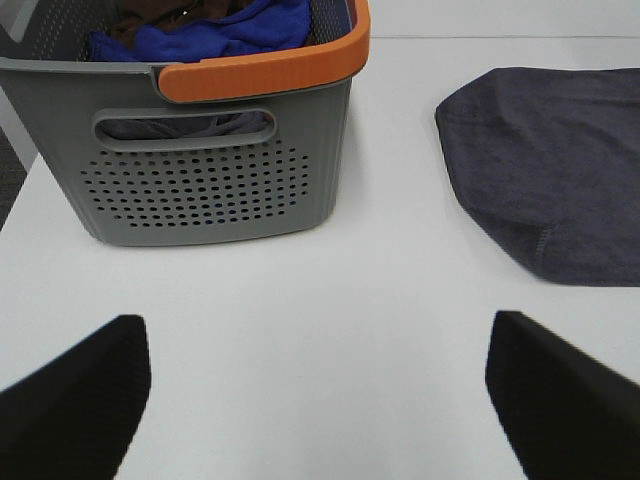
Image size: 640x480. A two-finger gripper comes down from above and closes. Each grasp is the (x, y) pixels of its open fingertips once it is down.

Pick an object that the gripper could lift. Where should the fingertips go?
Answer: [[480, 234], [561, 251]]

